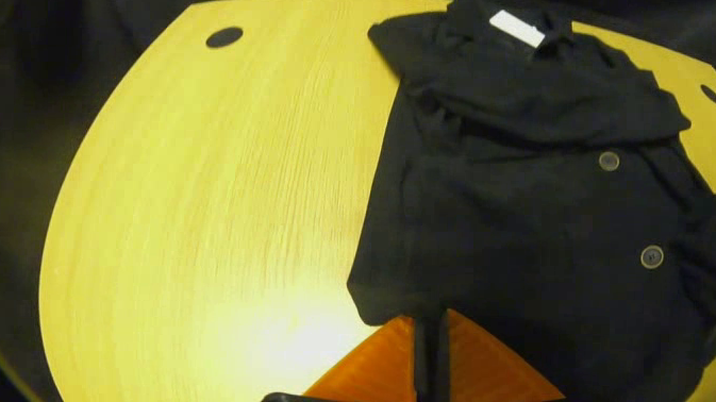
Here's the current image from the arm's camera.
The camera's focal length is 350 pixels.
Question: Tell me how far into the scene the point at 634,126 sits, measured from the camera. [millimeters]
Answer: 246 mm.

Question: the depth at the point at 354,162, in millimeters?
Answer: 268 mm.

Question: Camera-to-point at 183,94 range, in millimeters?
Answer: 327 mm.

Question: Where along the depth axis is the point at 297,353, counting from the camera, in millimeters?
Answer: 195 mm.

